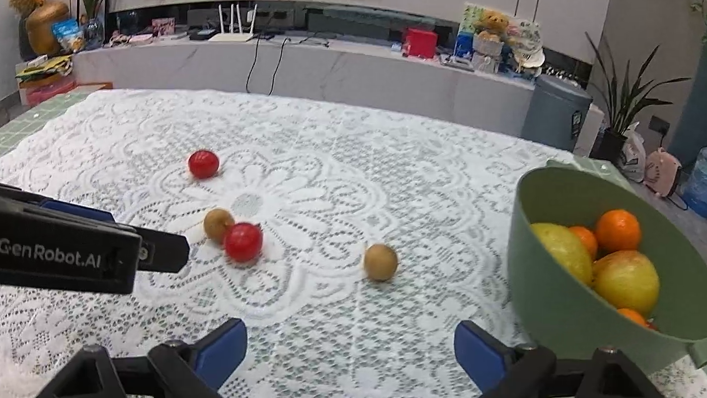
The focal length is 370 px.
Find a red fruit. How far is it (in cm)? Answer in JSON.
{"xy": [242, 241], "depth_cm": 26.4}
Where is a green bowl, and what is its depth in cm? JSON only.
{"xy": [562, 315], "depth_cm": 19.3}
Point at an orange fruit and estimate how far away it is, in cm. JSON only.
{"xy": [618, 232], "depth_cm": 26.3}
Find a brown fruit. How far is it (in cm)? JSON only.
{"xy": [217, 221], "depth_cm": 27.7}
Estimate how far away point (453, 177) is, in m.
0.422
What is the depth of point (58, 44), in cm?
148.1
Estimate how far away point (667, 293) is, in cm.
24.0
